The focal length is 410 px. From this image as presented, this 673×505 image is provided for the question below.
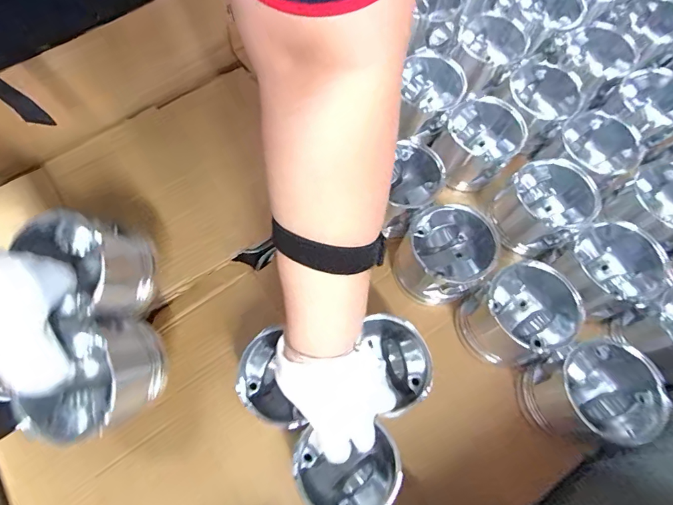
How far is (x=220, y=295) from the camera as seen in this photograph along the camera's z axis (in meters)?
0.514

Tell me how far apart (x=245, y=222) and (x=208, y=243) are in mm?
57

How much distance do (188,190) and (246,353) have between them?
0.931 ft

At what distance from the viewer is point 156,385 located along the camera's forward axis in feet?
1.229

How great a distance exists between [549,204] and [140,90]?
1.997 ft

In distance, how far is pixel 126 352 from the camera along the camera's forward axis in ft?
1.169

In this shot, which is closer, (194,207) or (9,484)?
(9,484)

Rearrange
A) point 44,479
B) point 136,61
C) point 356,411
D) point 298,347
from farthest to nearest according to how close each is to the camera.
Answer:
point 136,61
point 44,479
point 356,411
point 298,347

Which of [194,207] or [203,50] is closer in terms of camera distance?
[194,207]

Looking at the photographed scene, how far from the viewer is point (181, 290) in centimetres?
50.9

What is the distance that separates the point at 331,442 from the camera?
0.364 meters

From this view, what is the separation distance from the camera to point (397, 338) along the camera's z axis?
0.432 metres

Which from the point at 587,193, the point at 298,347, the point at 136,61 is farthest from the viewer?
the point at 136,61

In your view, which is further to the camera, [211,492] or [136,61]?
[136,61]

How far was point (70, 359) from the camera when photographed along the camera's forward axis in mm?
310

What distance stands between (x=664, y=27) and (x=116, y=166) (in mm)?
822

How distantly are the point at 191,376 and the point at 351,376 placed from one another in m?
0.221

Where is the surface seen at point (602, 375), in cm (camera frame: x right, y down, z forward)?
(27.6, 12.9, 46.5)

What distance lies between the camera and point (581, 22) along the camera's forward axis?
615mm

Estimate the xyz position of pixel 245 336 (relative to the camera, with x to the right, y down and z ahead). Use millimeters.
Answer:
(-113, 104, 498)

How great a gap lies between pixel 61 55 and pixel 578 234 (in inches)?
27.16

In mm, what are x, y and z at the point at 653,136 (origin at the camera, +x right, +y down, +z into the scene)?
(411, -151, 587)

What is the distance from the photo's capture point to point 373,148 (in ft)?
0.813
